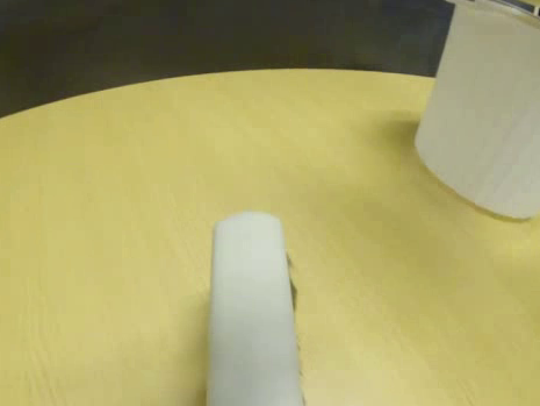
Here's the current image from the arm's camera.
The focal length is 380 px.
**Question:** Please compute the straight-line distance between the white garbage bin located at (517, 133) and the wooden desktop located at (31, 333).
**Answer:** 20.8 in.

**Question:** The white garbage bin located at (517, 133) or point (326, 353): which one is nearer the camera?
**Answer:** Point (326, 353).

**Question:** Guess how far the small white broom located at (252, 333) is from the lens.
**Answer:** 4.9 in.

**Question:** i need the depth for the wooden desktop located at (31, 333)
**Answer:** 9.2 in.

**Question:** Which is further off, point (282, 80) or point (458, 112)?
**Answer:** Point (282, 80).

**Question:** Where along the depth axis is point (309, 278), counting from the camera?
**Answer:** 11.7 in.

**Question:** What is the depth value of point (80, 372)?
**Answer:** 8.5 in.

